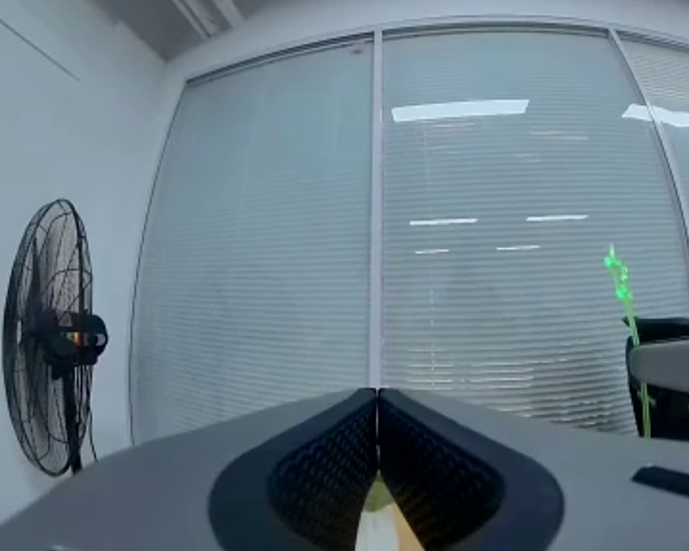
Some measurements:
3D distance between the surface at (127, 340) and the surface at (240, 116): 45.1 inches
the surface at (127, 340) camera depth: 47.1 inches
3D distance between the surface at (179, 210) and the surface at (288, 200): 22.1 inches
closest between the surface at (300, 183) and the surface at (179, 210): the surface at (300, 183)
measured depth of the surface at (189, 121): 51.5 inches
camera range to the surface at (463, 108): 35.4 inches
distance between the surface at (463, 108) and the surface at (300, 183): 26.5 inches
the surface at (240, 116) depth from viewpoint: 47.2 inches
